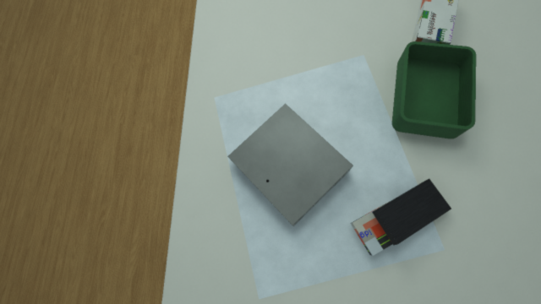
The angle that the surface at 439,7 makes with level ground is 0°.
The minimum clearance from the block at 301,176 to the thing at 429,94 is 9.1cm.
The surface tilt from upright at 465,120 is 0°.
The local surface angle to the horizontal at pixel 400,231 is 16°.
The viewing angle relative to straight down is 17°.
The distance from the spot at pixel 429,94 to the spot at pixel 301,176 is 23.3cm.
